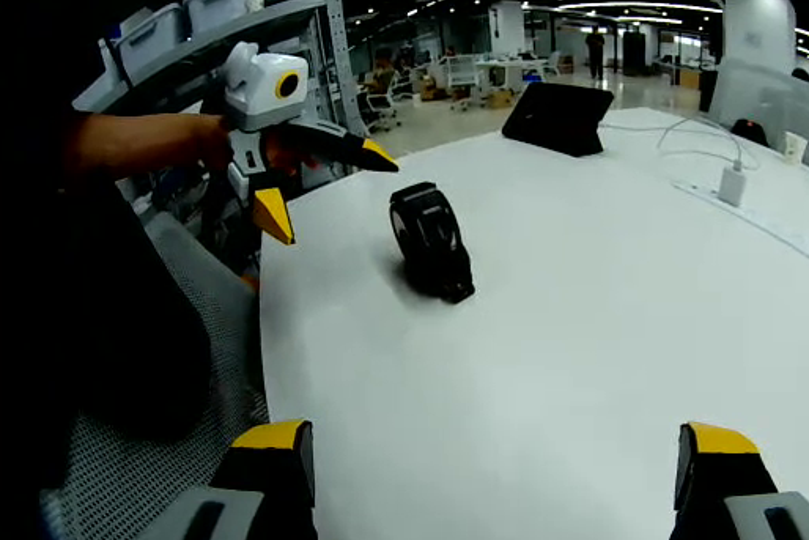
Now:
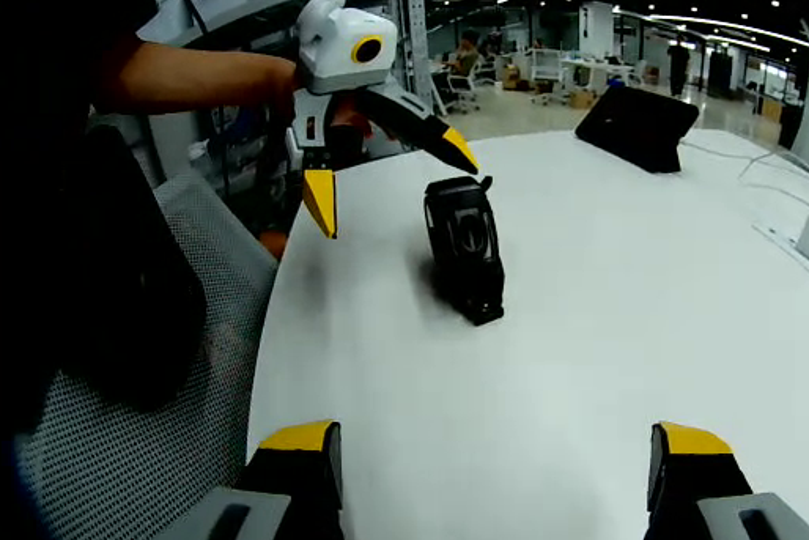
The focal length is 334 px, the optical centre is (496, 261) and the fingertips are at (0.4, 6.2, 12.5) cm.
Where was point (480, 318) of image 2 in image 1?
[456, 297]
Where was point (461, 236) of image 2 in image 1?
[432, 229]
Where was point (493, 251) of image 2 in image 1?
[457, 240]
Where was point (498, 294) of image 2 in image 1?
[468, 274]
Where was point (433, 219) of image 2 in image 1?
[403, 221]
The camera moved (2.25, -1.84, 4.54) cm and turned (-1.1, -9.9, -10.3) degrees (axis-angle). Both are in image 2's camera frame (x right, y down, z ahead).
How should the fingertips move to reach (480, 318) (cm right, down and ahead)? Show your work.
Match in image 1: (456, 297)
Lens distortion: small
Corrected for the turn = (456, 297) rotated by (1.1, 9.9, 10.3) degrees = (508, 288)
Shift in y = 288 - 318 = -30 px
Pixels from centre = 288 - 261 = 27 px
Depth = (focal length * move down - pixels from centre * move ahead) / shift = (334 * (-1.84) - 27 * 4.54) / (-30) = (-614.56 - 122.58) / (-30) = -737.14 / (-30) = 24.6 cm
Right of the camera = (x - centre x) * depth / focal length = (480 - 496) * 24.6 / 334 = -1.2 cm
Down from the camera = (y - centre y) * depth / focal length = (318 - 261) * 24.6 / 334 = 4.2 cm
From the fingertips = (right, down, depth) - fingertips = (-1.2, 4.2, 24.6) - (0.4, 6.2, 12.5) = (-1.6, -2.0, 12.1) cm
Would closing now pinch that exact spot? no
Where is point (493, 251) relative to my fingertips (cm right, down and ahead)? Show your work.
Match in image 1: (457, 240)
Lens distortion: small
Corrected for the turn = (457, 240) rotated by (1.1, 9.9, 10.3) degrees = (520, 232)
Shift in x = 520 - 493 = 27 px
Pixels from centre = 520 - 496 = 24 px
Depth = (focal length * move right - pixels from centre * move ahead) / shift = (334 * 2.25 - 24 * 4.54) / 27 = (751.5 - 108.96) / 27 = 642.54 / 27 = 23.8 cm
Right of the camera = (x - centre x) * depth / focal length = (493 - 496) * 23.8 / 334 = -0.2 cm
Down from the camera = (y - centre y) * depth / focal length = (251 - 261) * 23.8 / 334 = -0.7 cm
From the fingertips = (right, down, depth) - fingertips = (-0.2, -0.7, 23.8) - (0.4, 6.2, 12.5) = (-0.6, -6.9, 11.3) cm
Would closing now pinch that exact spot? no
